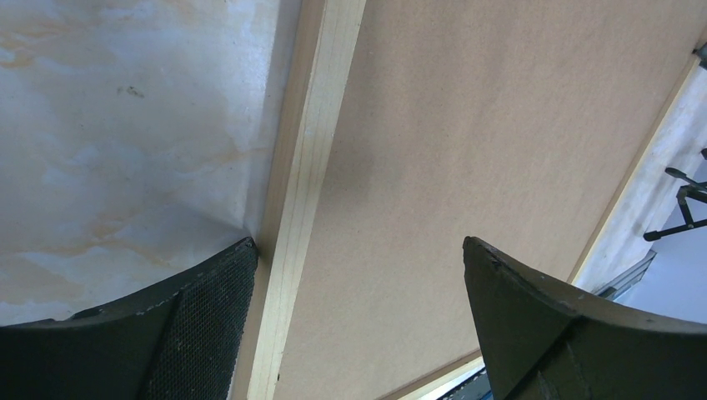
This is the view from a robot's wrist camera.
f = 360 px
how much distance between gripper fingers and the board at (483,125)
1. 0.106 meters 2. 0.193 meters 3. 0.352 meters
1. 0.106 meters
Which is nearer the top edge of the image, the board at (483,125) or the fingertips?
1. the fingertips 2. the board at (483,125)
2. the board at (483,125)
